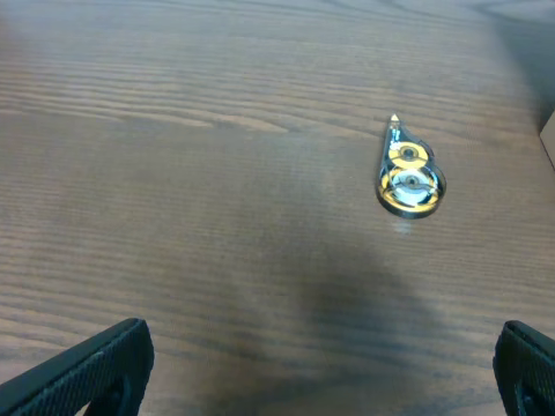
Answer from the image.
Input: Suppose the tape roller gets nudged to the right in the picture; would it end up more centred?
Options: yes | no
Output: no
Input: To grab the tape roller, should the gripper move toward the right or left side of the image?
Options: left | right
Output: right
